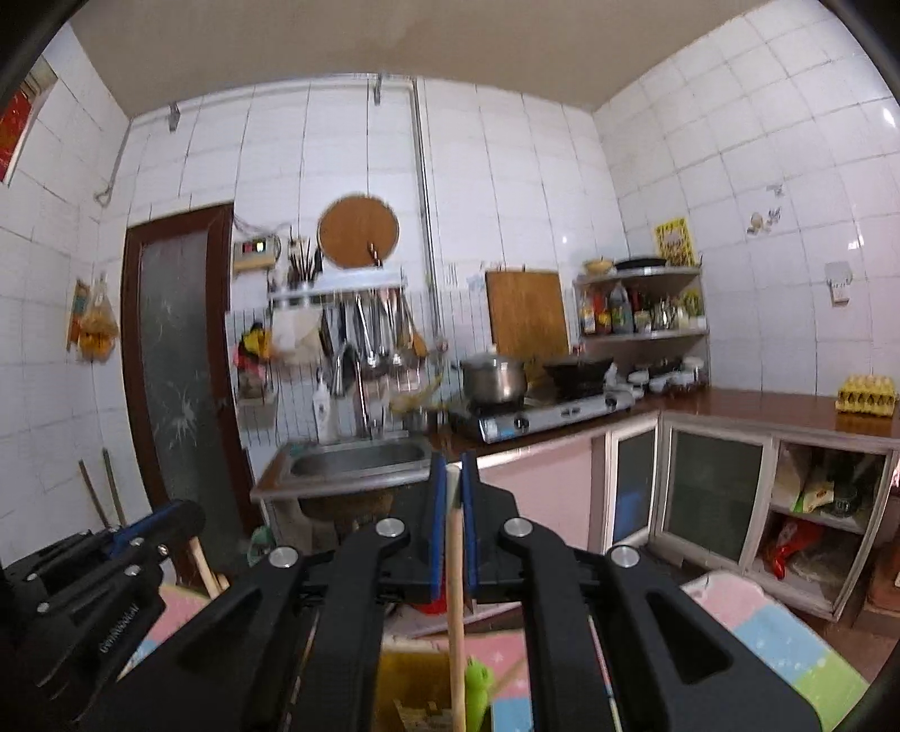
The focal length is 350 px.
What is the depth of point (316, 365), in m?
1.400
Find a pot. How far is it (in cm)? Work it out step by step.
Position in the image: (492, 377)
Edge pixels: (462, 383), (525, 373)
Size in the image = √((525 − 462)² + (383 − 373)²) = 64 px
Real size ≈ 23.3 cm
Depth = focal length × real size / size in the image = 350 × 23.3 / 64 = 127.4 cm
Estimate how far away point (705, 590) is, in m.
0.276
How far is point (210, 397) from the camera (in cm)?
127.0
